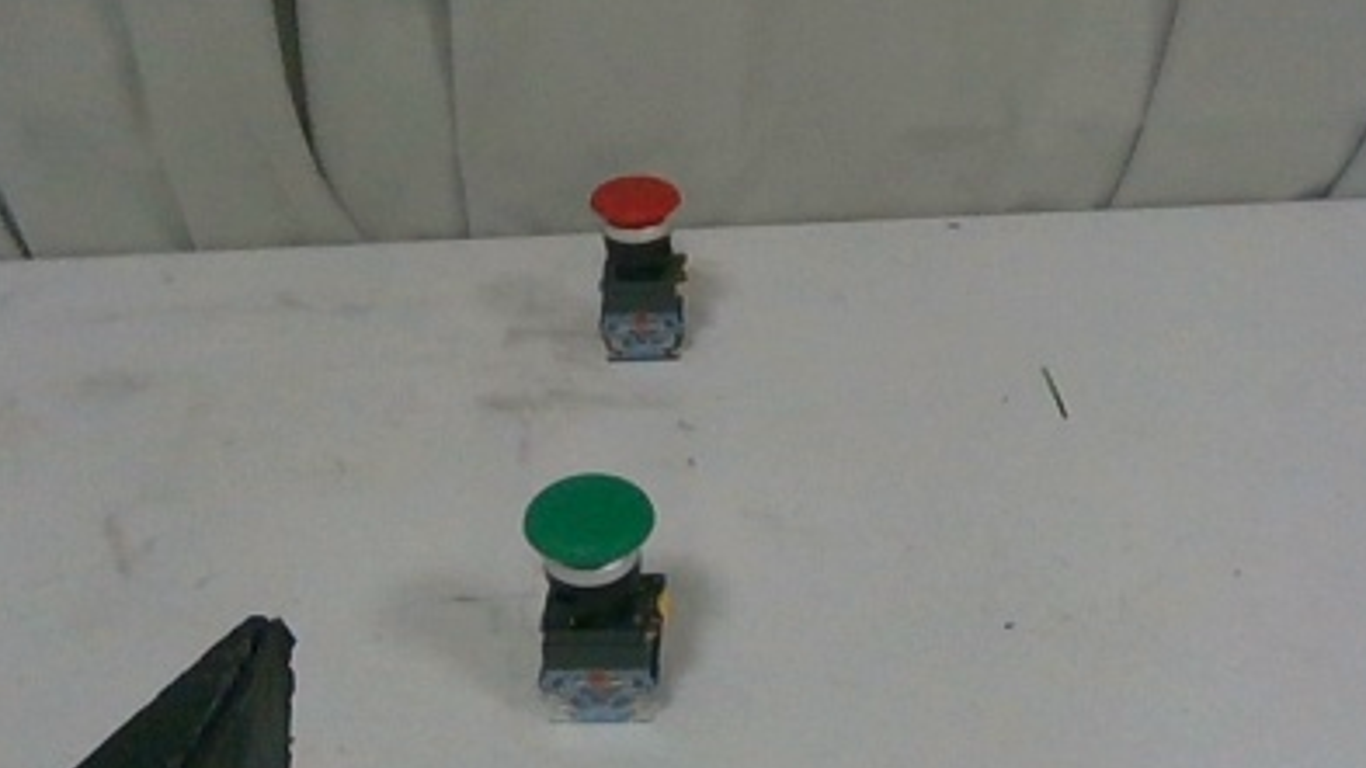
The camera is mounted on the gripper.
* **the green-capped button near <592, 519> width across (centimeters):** 3.6
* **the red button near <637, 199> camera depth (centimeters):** 58.6
